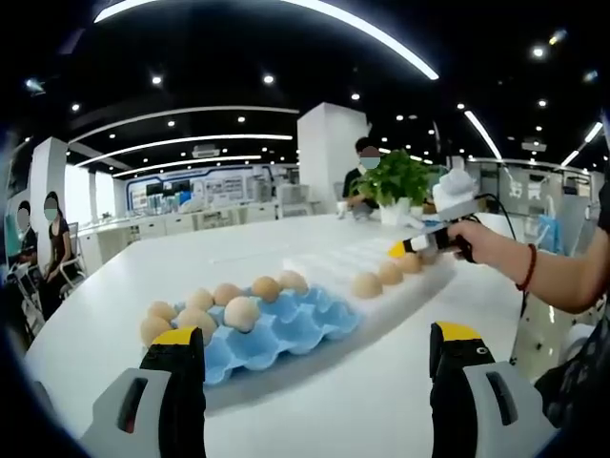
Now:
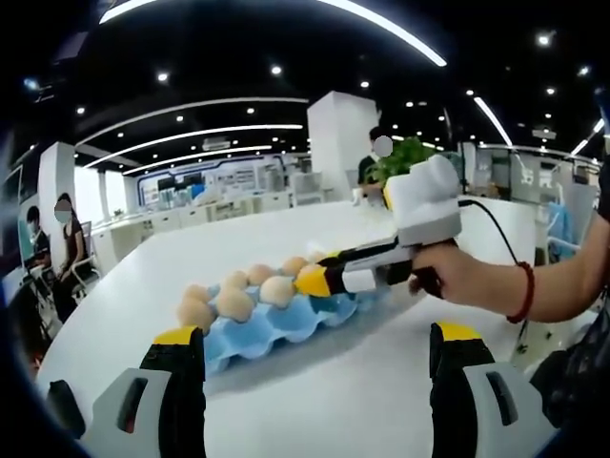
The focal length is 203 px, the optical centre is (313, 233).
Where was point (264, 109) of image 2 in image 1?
[255, 118]
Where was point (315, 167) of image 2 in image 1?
[303, 179]
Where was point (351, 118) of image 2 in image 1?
[340, 130]
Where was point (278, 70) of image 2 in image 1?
[271, 79]
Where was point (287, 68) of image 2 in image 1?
[279, 77]
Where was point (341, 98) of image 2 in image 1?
[332, 110]
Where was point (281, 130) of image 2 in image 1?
[271, 140]
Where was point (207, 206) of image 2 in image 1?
[193, 214]
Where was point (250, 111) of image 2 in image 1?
[241, 119]
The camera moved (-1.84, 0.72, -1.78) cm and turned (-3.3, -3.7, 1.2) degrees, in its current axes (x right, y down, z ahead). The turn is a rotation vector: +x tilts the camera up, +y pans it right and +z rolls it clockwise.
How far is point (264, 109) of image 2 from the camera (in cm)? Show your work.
Same point in image 1: (255, 118)
Lens distortion: too large to triangulate
Depth ≈ 402.4 cm
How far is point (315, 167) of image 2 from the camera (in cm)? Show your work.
Same point in image 1: (303, 179)
Lens distortion: small
Corrected for the turn = (303, 179) rotated by (3.3, 3.7, -1.2) degrees = (315, 166)
Shift in y = 166 - 167 = -1 px, too small to triangulate
Depth ≈ 429.4 cm
